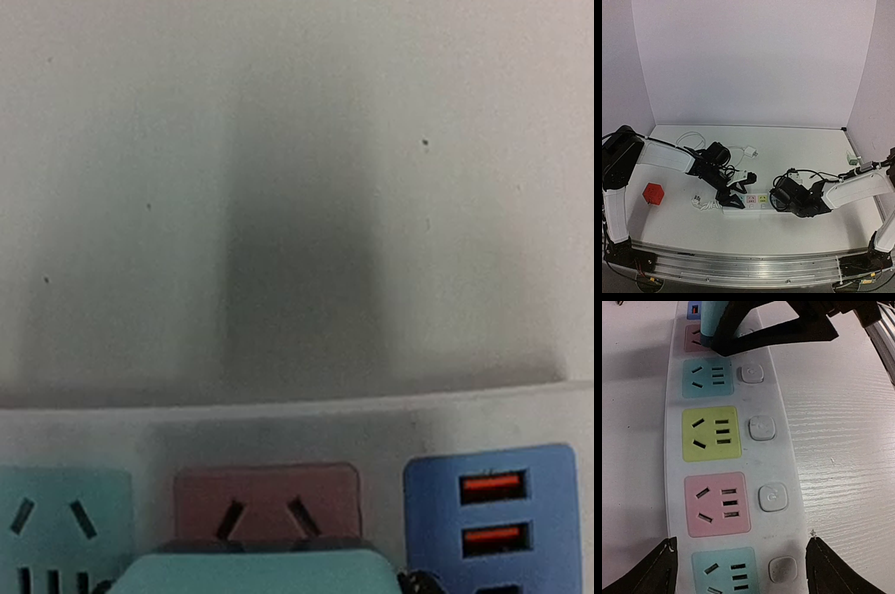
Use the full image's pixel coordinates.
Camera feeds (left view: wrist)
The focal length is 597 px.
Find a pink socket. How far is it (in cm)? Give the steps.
Position in the image: (267, 501)
Edges: (175, 508), (359, 502)
Apparent size = sqrt((359 - 175)^2 + (508 - 502)^2) = 184 px
Actual size ≈ 3.2 cm
Depth = focal length * actual size / apparent size = 597 * 3.2 / 184 = 10.4 cm
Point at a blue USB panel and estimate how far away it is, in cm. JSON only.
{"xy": [492, 535], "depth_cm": 9.4}
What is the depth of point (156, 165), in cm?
15.2
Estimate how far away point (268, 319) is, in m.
0.139
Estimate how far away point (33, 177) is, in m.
0.154
